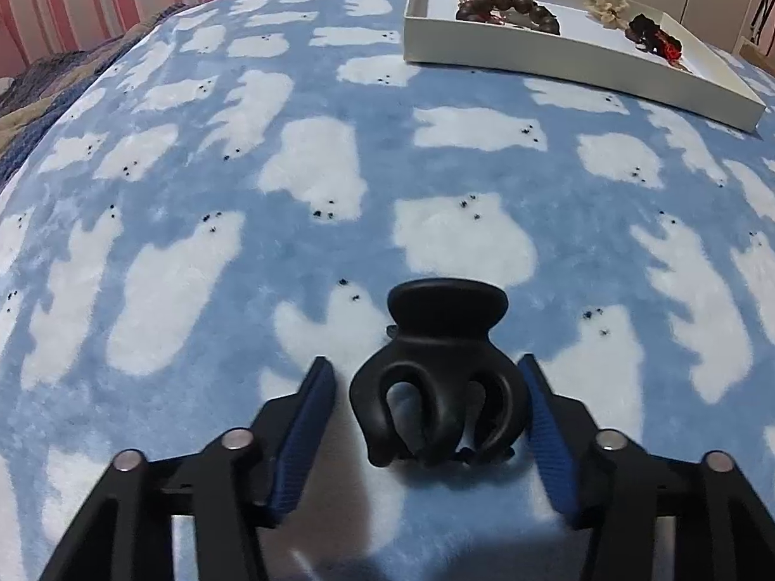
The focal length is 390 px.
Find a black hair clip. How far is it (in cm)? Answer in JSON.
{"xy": [439, 381], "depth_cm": 9.4}
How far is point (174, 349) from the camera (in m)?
0.123
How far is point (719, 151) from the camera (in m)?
0.227
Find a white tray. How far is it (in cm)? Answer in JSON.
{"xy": [582, 54], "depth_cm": 23.3}
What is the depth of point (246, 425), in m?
0.111
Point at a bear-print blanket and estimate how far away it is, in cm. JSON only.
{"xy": [322, 162], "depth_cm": 18.5}
